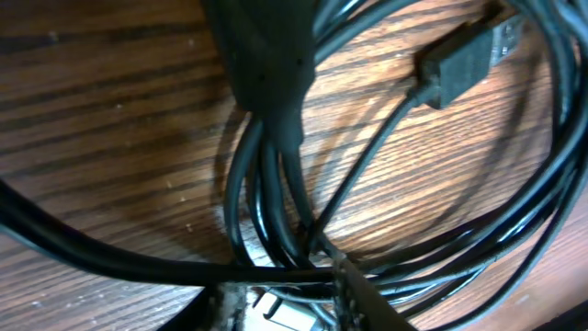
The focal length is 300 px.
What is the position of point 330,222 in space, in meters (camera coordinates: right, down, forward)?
(0.012, 0.019, 0.101)

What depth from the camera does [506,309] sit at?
23.9cm

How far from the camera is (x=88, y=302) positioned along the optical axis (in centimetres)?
8.2

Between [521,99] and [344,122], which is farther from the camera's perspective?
[521,99]

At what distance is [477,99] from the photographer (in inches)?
3.73

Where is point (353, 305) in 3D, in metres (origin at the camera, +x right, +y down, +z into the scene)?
(0.013, 0.032, 0.068)

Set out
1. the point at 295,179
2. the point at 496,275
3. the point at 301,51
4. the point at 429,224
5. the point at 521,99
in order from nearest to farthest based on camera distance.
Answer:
the point at 301,51, the point at 295,179, the point at 521,99, the point at 429,224, the point at 496,275

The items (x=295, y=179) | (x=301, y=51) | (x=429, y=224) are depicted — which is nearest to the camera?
(x=301, y=51)

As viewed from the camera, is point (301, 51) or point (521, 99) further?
point (521, 99)

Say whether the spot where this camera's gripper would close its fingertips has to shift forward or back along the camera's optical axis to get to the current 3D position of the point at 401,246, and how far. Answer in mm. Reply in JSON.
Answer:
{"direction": "forward", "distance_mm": 31}

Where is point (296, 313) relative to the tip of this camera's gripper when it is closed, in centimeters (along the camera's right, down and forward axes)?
(0.1, 2.3, 2.0)

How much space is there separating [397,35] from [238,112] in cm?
4.3

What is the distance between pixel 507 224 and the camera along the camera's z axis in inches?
4.57

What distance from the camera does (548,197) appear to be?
11.1 centimetres

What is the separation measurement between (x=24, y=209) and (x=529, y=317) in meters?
0.38

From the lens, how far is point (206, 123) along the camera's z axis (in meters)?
0.07

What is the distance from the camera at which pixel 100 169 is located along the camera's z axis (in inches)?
2.51

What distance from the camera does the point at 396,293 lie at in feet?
0.39

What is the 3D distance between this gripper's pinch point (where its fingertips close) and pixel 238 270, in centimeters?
2.1

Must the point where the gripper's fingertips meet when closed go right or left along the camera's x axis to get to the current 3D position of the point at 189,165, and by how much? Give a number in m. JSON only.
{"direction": "left", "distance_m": 0.024}

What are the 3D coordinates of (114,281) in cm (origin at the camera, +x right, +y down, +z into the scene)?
(-4.9, 3.2, 8.1)

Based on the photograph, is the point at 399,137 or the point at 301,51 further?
the point at 399,137

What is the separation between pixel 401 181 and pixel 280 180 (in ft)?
0.15

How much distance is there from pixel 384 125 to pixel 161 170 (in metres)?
0.06

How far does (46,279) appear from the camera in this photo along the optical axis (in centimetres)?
7.3

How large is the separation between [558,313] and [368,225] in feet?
1.15

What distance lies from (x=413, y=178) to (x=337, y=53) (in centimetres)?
5.6
